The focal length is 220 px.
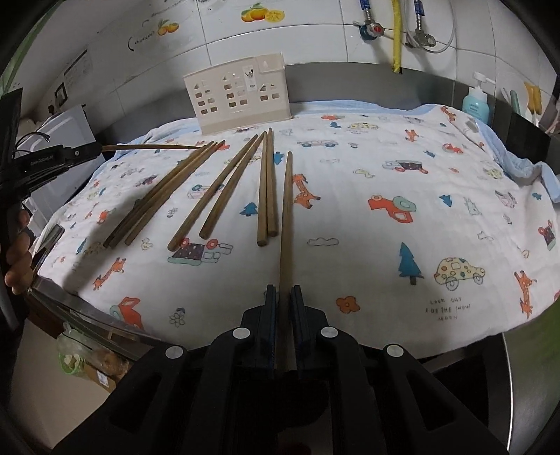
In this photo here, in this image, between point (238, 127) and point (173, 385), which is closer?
point (173, 385)

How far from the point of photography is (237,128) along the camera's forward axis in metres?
0.384

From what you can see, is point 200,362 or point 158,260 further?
point 158,260

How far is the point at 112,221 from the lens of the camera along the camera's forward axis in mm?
235

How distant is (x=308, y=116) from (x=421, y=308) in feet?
1.322

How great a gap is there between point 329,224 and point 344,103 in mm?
414

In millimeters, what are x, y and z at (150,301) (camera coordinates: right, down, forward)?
(-100, 49, 139)

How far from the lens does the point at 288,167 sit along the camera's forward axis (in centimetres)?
23.4

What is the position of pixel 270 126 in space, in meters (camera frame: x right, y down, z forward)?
(-0.017, -0.204, 0.356)

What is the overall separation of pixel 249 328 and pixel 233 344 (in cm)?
1.3

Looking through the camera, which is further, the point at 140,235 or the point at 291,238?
the point at 140,235

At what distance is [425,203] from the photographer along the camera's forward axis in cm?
16.6

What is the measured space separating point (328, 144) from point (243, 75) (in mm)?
216

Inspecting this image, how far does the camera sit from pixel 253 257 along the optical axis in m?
0.156

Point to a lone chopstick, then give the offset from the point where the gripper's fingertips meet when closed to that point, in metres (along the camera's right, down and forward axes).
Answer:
[286, 217], offset (0.004, -0.053, 0.048)

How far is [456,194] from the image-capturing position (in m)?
0.168

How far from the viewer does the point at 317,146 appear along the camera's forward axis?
0.883ft

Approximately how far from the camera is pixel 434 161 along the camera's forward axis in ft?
0.708

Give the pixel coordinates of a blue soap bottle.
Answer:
(475,103)
